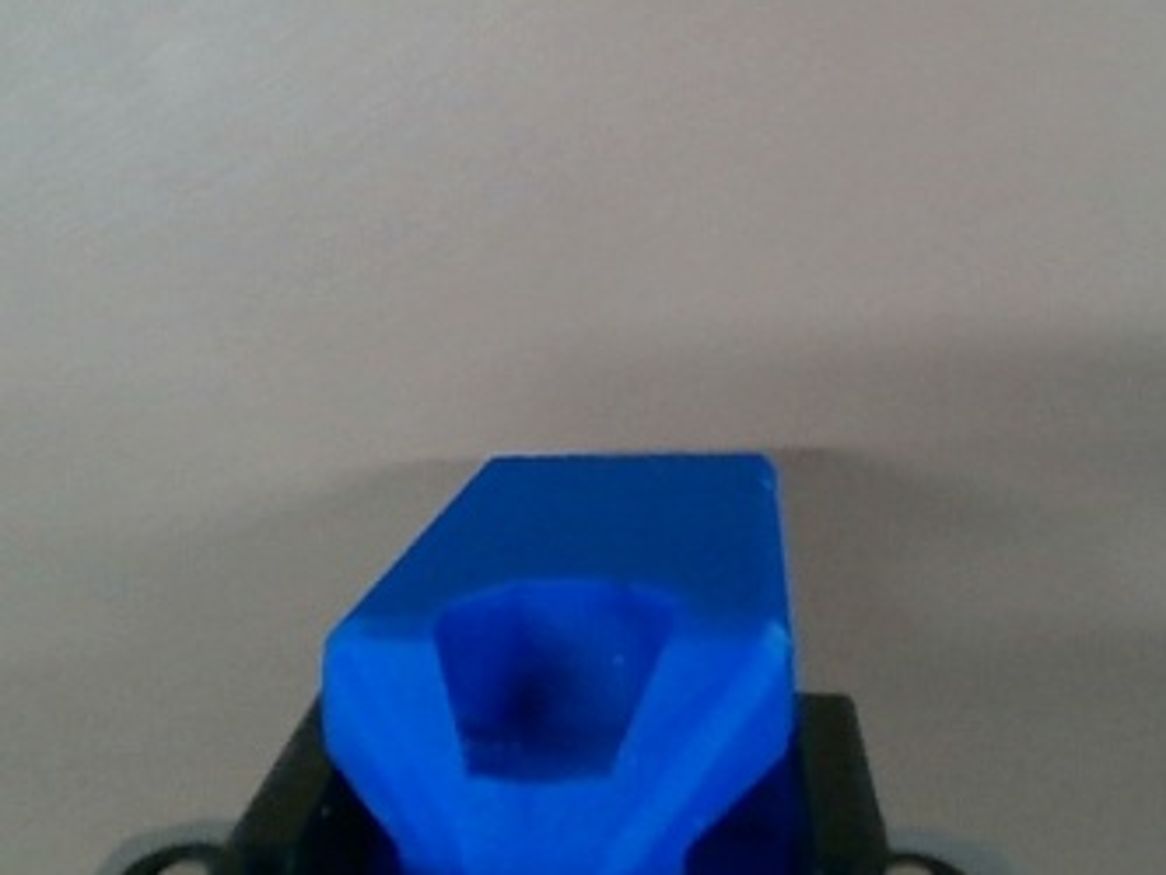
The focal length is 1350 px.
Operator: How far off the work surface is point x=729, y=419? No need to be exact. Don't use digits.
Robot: Zero millimetres
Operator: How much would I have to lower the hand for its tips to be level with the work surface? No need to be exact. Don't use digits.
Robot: Eighty-six millimetres
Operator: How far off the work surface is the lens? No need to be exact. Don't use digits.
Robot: Two hundred thirty-seven millimetres
